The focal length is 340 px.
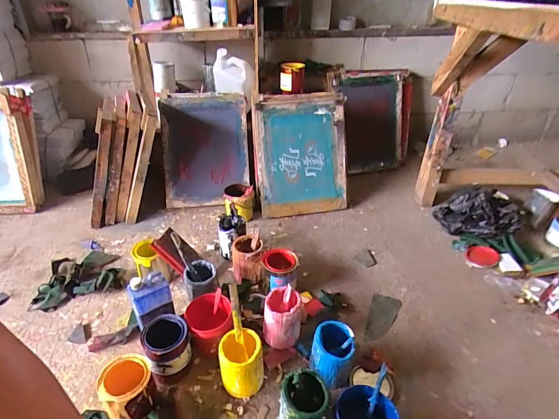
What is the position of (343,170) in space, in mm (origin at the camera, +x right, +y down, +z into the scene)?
(267, -162, 1458)

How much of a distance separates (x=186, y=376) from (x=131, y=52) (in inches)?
44.93

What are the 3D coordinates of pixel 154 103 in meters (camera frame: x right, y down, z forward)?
(-0.489, -0.411, 1.317)

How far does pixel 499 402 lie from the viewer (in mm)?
820

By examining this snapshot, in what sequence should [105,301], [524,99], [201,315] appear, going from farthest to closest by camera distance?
[524,99]
[105,301]
[201,315]

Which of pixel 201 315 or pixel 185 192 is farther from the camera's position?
pixel 185 192

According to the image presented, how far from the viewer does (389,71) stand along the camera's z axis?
5.432ft

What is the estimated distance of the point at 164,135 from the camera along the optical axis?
135.8 cm

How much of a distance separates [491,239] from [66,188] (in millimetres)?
1644

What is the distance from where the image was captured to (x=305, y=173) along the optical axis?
141.9 cm

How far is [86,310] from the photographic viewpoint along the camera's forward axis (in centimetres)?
100.2

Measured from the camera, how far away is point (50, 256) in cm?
116.0

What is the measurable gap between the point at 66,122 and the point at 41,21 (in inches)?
15.70

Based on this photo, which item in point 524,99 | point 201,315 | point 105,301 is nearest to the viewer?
point 201,315

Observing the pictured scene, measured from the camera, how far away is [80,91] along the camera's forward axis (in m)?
1.478

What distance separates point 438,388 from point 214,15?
4.547 ft

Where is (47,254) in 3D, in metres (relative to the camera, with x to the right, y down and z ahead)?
(-0.811, 0.158, 1.163)

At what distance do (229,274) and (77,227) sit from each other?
63.8 centimetres

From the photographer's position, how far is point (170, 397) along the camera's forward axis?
798 millimetres

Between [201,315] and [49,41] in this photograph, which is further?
[49,41]

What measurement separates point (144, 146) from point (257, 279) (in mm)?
629

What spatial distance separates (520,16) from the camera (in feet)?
2.698

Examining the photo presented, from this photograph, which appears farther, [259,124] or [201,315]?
[259,124]
